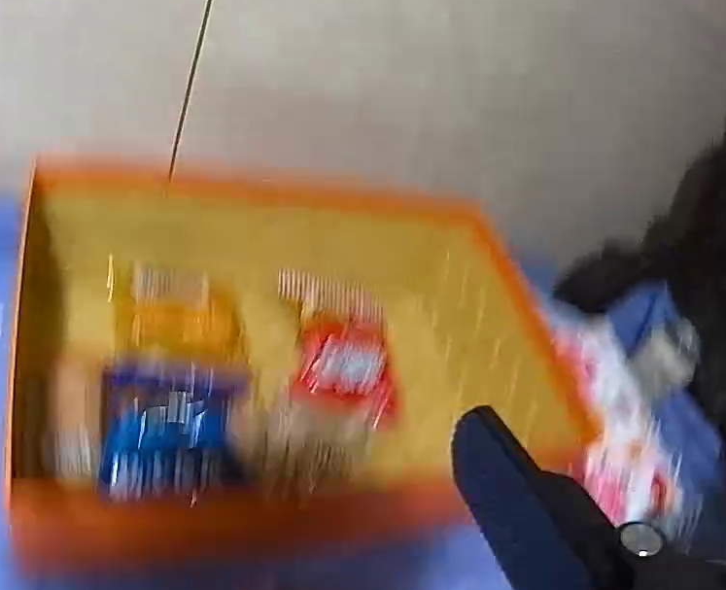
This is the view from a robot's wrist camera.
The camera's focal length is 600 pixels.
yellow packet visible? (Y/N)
Y.
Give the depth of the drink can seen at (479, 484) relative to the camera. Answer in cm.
No drink can in this image.
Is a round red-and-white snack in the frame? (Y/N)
N.
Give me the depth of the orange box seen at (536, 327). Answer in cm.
Approximately 41.8 centimeters.
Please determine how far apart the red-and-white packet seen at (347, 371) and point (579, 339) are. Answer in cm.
Approximately 19.8 centimeters.
